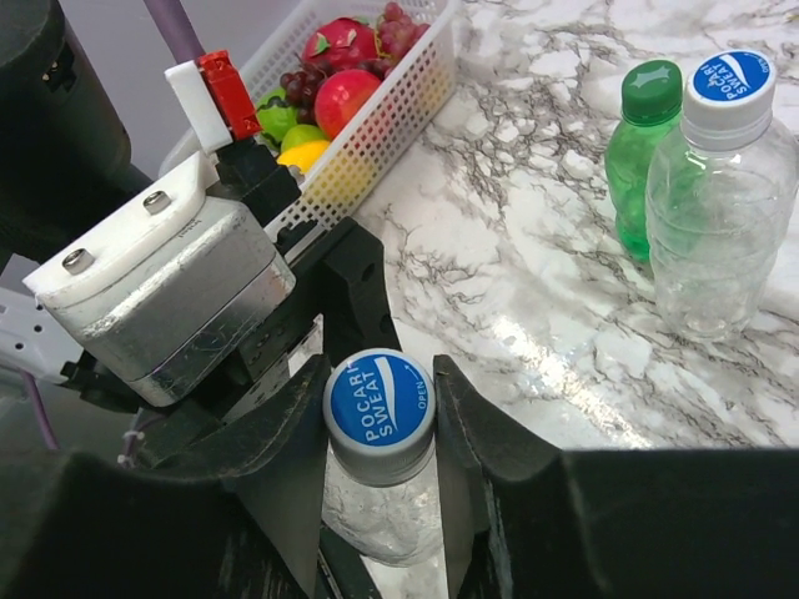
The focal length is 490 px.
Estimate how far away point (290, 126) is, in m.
0.583
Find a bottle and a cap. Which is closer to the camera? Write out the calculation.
Bottle: pixel (653, 84), depth ≈ 25.9 cm
Cap: pixel (378, 404), depth ≈ 12.0 cm
Comparison: 12.0 < 25.9
Closer to the camera: cap
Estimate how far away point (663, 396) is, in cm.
33.7
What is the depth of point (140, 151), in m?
0.641
